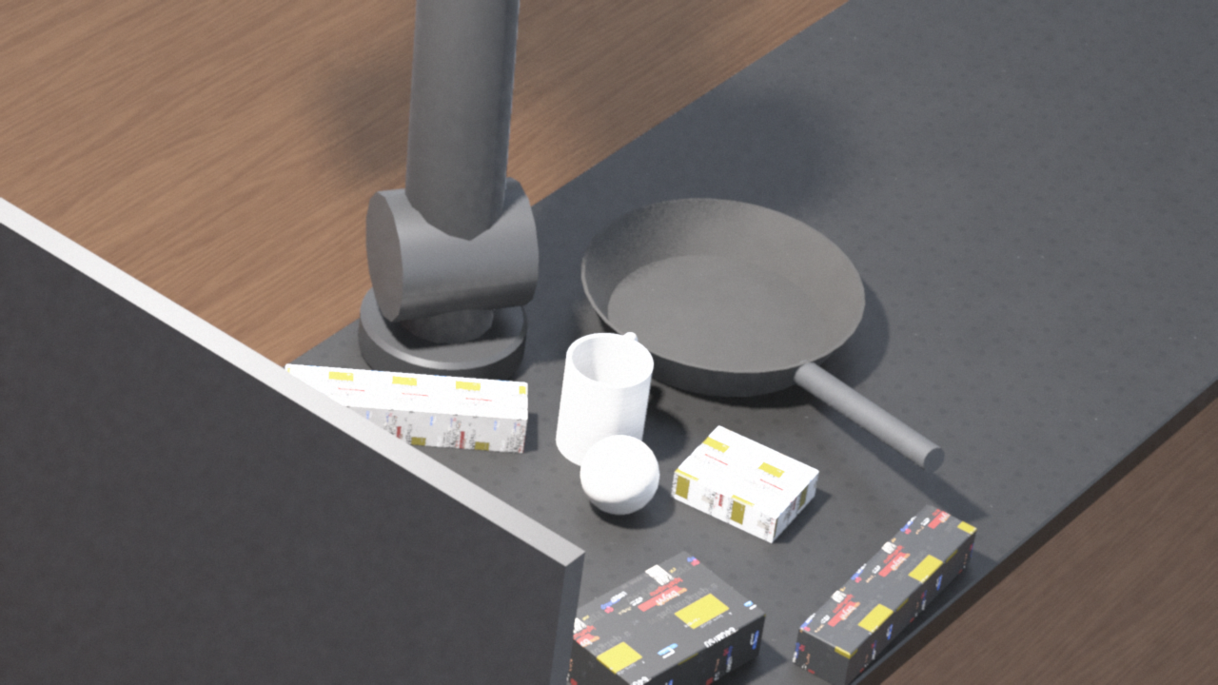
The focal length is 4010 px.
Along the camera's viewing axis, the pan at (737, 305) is 3.41 metres out.
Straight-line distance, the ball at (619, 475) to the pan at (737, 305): 0.32 metres.
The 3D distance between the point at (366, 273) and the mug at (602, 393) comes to 1.65 metres.
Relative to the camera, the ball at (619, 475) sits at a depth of 3.14 metres.
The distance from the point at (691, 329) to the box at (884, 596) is 0.38 metres.
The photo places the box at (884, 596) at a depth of 3.08 metres.
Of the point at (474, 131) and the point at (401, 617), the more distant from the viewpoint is the point at (474, 131).
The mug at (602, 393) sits 3.18 metres from the camera.
